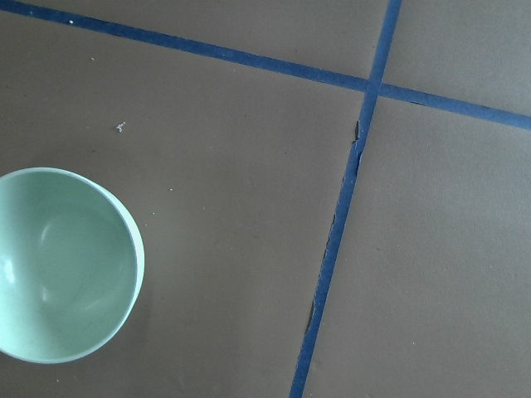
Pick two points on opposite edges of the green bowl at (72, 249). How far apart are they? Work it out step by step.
Real span ≈ 12.8 cm
Opposite edges: (72, 172), (72, 360)
Span in the image = 360 - 172 = 188 px
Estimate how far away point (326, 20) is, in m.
0.30
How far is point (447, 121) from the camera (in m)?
0.30
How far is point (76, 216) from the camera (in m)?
0.30
